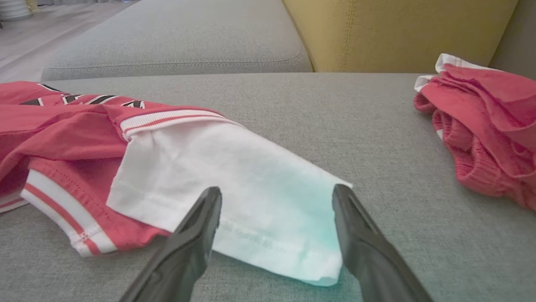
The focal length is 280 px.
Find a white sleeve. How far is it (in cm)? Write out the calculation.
Position in the image: (186, 157)
Endpoints: (217, 251), (262, 137)
Size in the image = sqrt((262 - 217)**2 + (251 - 137)**2) = 123 px
True size ~ 7.0 cm
Depth = focal length * true size / size in the image = 280 * 7.0 / 123 = 15.9 cm
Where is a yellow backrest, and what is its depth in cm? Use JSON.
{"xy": [390, 6], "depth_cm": 42.8}
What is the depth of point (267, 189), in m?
0.155
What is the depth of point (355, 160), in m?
0.206
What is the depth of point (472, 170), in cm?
16.8
